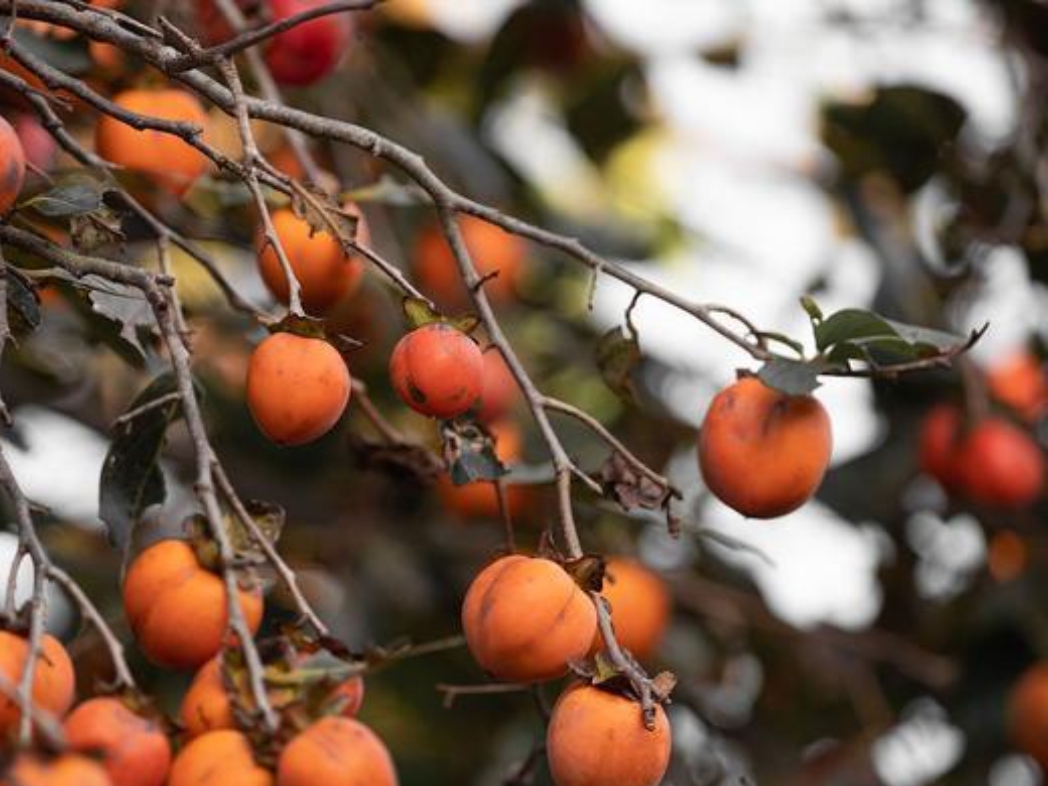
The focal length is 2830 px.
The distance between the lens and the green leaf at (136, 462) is 1.32 m.
